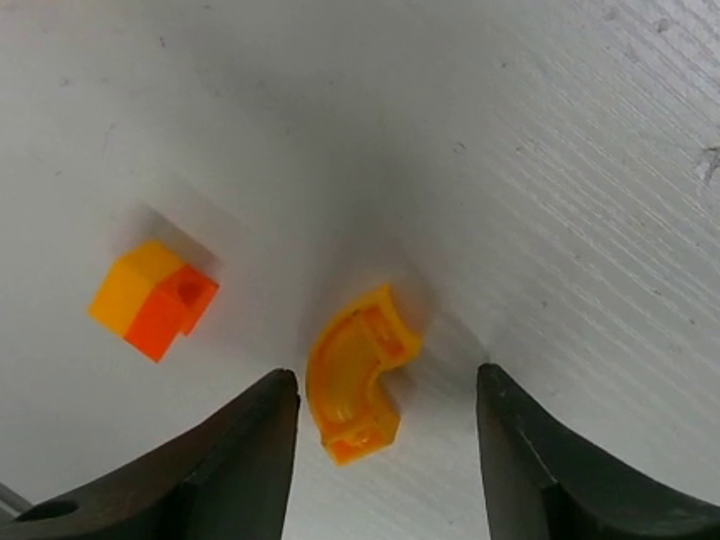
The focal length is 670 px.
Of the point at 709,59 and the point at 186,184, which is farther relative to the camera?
the point at 186,184

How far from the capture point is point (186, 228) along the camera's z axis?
0.153m

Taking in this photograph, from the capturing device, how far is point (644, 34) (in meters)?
0.120

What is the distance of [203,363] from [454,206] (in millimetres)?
72

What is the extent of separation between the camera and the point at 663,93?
12.2 cm

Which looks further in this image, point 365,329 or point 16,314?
point 16,314

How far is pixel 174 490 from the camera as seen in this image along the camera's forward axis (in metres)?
0.083

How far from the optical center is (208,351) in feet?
0.533

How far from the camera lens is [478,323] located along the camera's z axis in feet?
0.475

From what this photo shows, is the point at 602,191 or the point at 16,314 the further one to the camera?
the point at 16,314

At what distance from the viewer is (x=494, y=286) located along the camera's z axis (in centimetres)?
14.1

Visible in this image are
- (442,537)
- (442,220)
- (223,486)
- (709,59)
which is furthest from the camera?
(442,537)

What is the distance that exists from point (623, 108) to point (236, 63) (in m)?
0.077

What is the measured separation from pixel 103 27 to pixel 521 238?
3.81 inches

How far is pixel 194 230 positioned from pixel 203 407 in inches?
1.80

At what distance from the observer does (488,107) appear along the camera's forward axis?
0.130m

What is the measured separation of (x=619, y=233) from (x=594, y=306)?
0.016m

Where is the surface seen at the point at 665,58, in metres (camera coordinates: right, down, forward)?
(0.056, -0.039, 0.120)

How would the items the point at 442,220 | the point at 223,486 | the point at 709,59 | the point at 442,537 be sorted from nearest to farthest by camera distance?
1. the point at 223,486
2. the point at 709,59
3. the point at 442,220
4. the point at 442,537

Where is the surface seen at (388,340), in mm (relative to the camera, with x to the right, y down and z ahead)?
(6, 15, 146)

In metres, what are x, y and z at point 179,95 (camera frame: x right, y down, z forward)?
(-0.037, -0.036, 0.144)

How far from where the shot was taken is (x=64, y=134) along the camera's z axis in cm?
15.3

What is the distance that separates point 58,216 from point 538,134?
0.110 m
